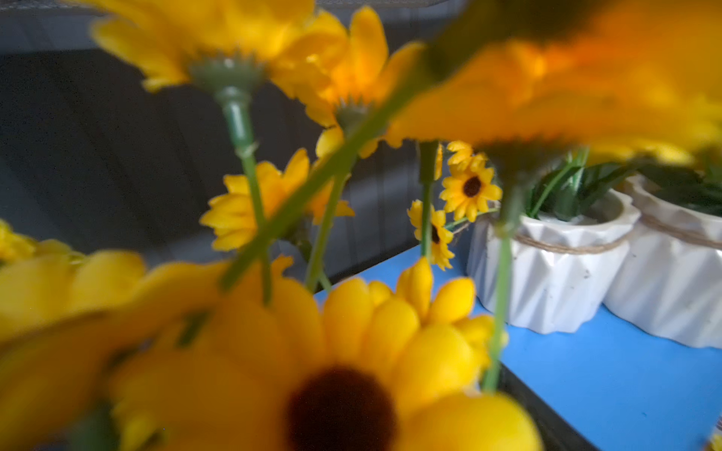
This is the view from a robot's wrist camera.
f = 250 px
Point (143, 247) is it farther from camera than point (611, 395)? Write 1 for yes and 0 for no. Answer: 1
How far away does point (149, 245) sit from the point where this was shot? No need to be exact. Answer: 11 inches
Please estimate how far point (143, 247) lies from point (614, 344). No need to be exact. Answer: 16 inches
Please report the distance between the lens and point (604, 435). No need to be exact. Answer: 5 inches
